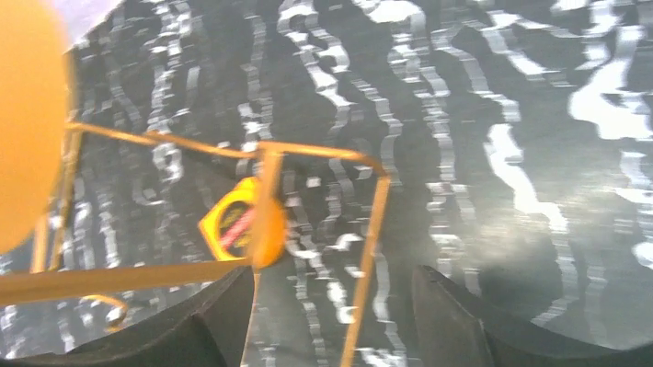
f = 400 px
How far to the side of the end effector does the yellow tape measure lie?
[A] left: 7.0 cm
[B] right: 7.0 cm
[A] left: 7.0 cm
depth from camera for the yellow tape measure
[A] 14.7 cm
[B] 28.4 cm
[B] 28.4 cm
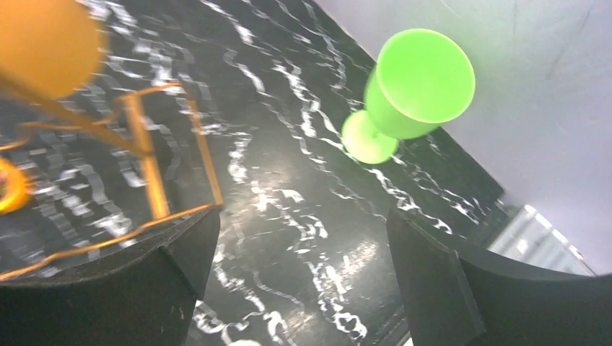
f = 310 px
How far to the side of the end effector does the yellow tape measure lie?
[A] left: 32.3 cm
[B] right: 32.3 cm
[A] left: 32.3 cm
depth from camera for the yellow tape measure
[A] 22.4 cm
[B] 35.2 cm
[B] 35.2 cm
